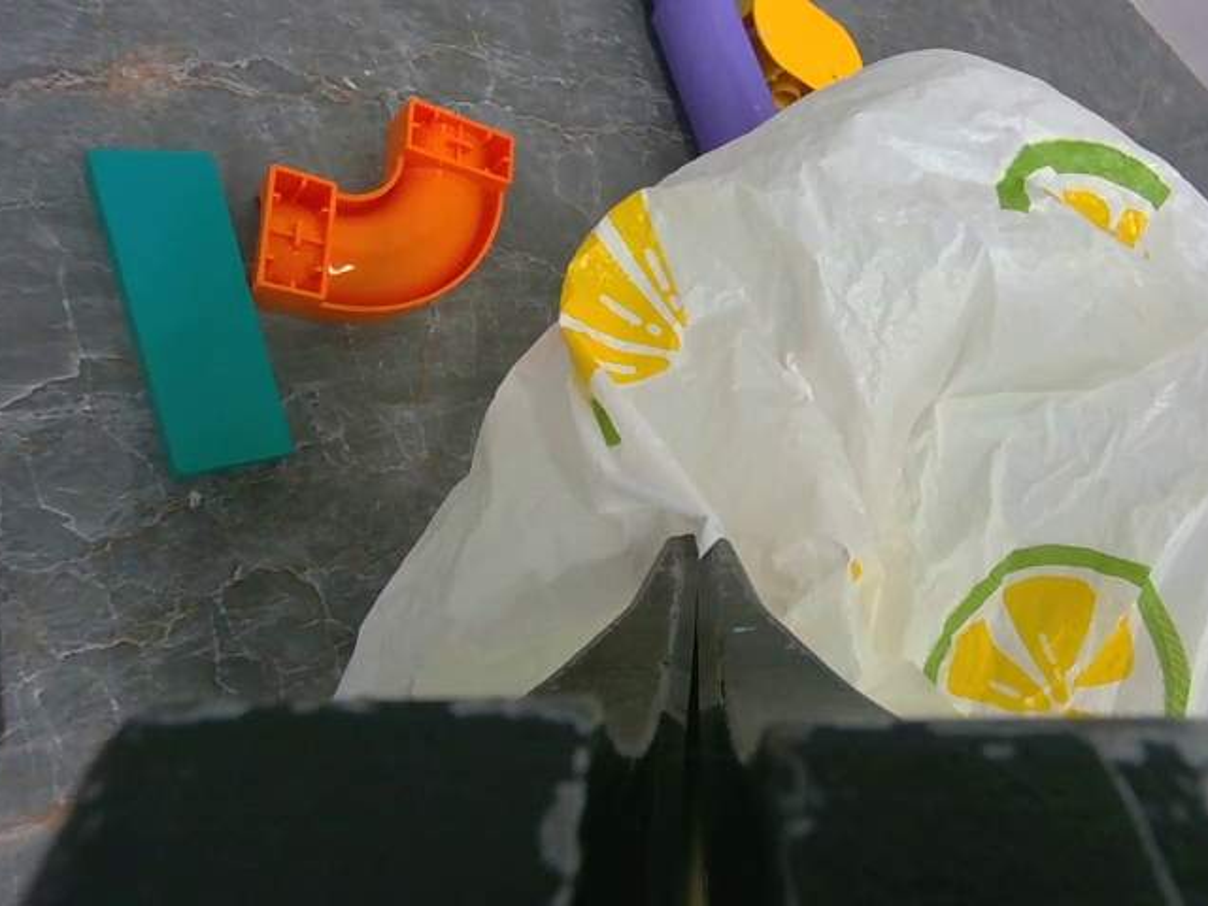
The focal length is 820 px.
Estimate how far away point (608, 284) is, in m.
0.170
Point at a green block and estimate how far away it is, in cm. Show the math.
Pixel: (153, 187)
Opposite edges: (146, 149), (234, 467)
Span in the image = √((234 − 146)² + (467 − 149)²) = 330 px
True span ≈ 7.6 cm
Depth = focal length × true span / span in the image = 820 × 7.6 / 330 = 18.9 cm
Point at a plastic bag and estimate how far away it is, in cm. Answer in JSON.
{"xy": [1076, 453], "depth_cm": 17.0}
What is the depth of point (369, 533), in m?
0.218
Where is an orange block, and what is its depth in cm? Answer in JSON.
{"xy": [365, 253], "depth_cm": 21.7}
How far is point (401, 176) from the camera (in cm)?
22.6
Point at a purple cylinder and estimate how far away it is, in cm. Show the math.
Pixel: (727, 99)
Opposite edges: (674, 79), (751, 49)
Span in the image = √((751 − 674)² + (79 − 49)²) = 83 px
True span ≈ 3.0 cm
Depth = focal length × true span / span in the image = 820 × 3.0 / 83 = 29.6 cm
